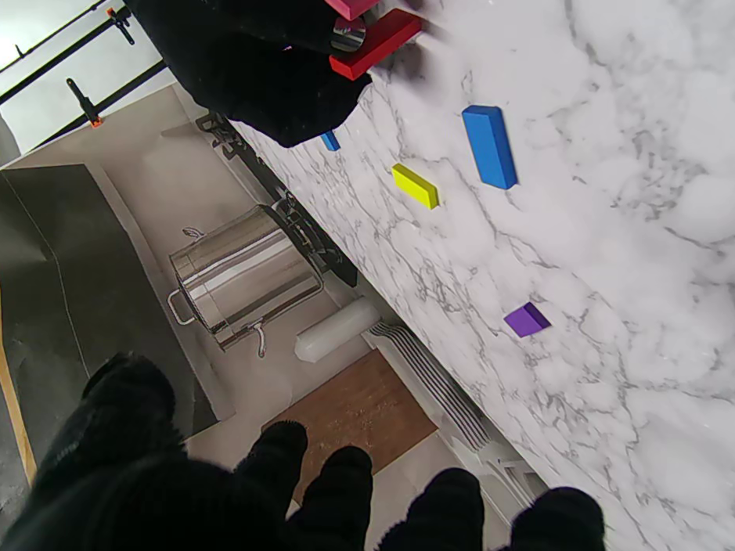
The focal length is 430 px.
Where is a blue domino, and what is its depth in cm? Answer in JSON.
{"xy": [489, 145], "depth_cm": 21.3}
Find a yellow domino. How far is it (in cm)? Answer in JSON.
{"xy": [414, 186], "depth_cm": 32.1}
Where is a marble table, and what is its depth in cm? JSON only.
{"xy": [637, 246], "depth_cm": 18.0}
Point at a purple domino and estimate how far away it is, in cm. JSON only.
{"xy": [527, 320], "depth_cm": 30.3}
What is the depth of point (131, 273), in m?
0.919
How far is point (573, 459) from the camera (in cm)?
42.4
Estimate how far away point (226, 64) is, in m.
0.225
